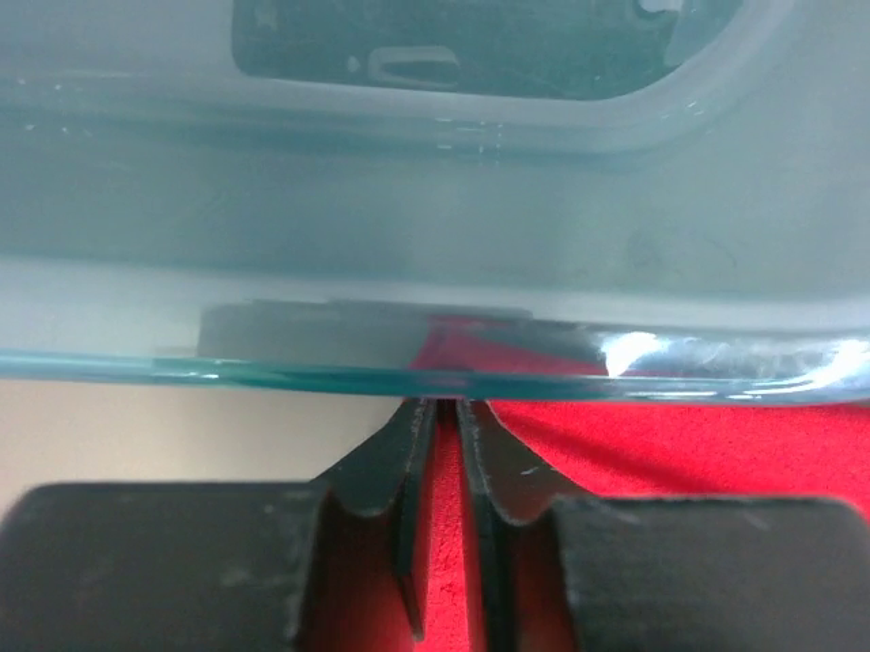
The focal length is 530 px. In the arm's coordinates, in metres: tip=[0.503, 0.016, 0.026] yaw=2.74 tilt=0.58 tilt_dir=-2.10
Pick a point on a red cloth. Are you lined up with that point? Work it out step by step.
Red cloth: at (617, 448)
Spot straight below the gripper: (445, 395)
Error right in the picture: about 0.050 m
Error up in the picture: about -0.019 m
Picture right, in the arm's axes = (cos(yaw), sin(yaw)) = (cos(2.74), sin(2.74)) = (-0.920, 0.391)
Picture up, in the arm's axes = (-sin(yaw), cos(yaw)) = (-0.391, -0.920)
Move = error right * picture right + error up * picture up = 0.050 * (-0.920, 0.391) + (-0.019) * (-0.391, -0.920) = (-0.039, 0.037) m
New position = tip + move = (0.503, 0.016) + (-0.039, 0.037) = (0.464, 0.053) m
Length of the move = sqrt((-0.039)^2 + 0.037^2) = 0.054 m
Lined up (within 0.02 m)? 0.054 >= 0.02, so no
